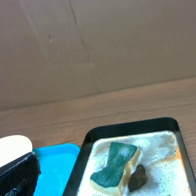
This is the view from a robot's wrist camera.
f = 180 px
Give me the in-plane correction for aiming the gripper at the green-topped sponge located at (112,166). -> Go 16 mm to the left and 149 mm down.
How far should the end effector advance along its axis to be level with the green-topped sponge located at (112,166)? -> That'd be 140 mm.
